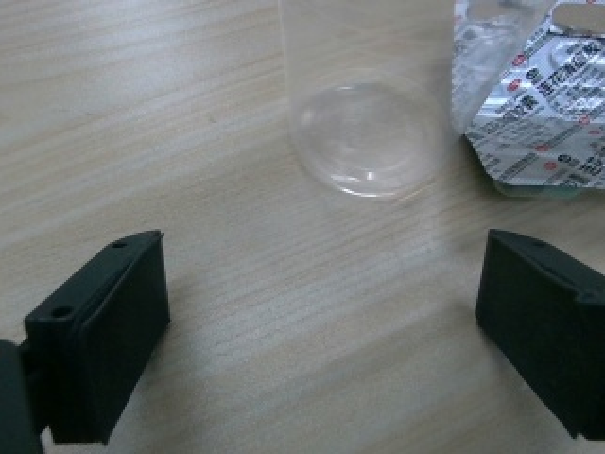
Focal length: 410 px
The z-distance from the camera to the spot at [142, 99] is 0.138 meters.
Measured from the camera, the spot at [293, 394] is 0.095 meters away.
The distance between the lens and the spot at [358, 261] is 0.112 meters.
Of the spot at [541, 214] and the spot at [492, 411], the camera is closer to the spot at [492, 411].
As the crow flies, the spot at [492, 411] to the spot at [358, 261] is 0.047 meters.
The distance between the lens and the spot at [339, 284] is 0.109 meters.
Looking through the camera, the spot at [535, 413] is about 0.095 meters away.
